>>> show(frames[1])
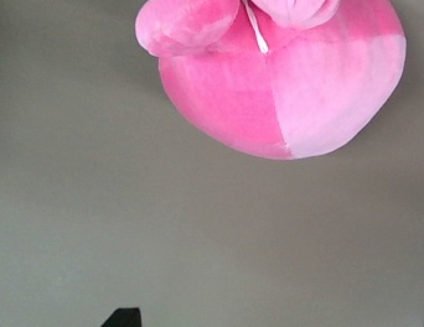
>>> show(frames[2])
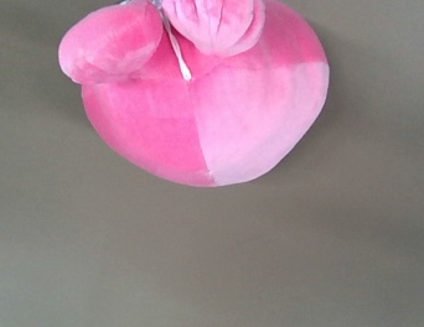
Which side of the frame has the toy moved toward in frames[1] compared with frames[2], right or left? right
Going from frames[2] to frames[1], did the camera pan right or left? left
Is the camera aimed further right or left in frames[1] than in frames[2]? left
